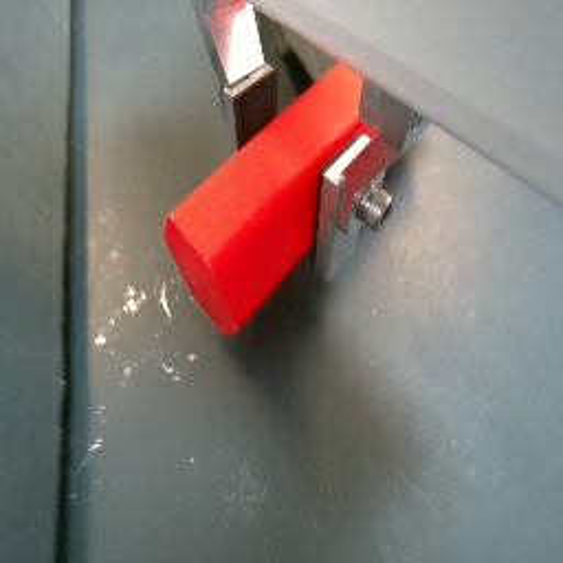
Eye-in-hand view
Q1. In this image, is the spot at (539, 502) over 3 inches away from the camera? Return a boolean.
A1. true

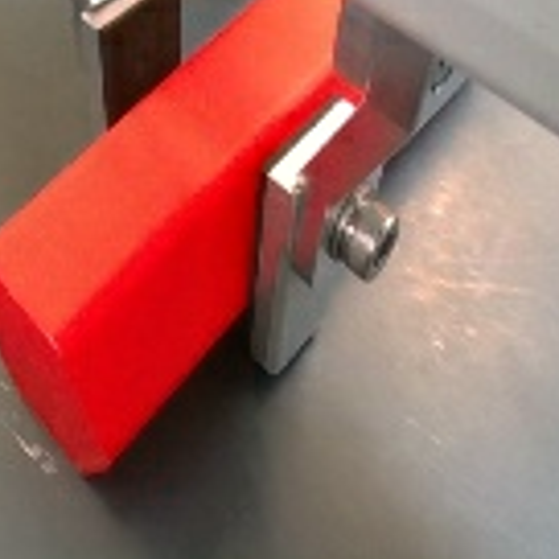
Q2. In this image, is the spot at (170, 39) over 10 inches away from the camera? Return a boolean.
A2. false

